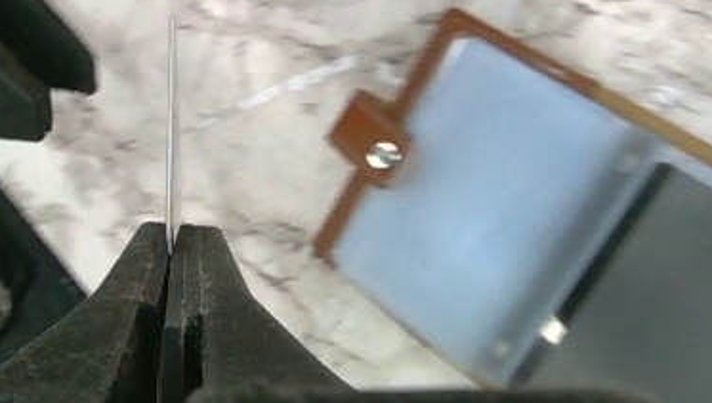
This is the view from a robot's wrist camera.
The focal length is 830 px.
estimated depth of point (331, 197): 0.331 metres
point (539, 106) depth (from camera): 0.271 metres
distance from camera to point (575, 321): 0.265 metres
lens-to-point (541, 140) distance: 0.271 metres
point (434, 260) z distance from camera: 0.286 metres
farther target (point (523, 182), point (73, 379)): point (523, 182)
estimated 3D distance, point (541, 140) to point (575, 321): 0.056 metres
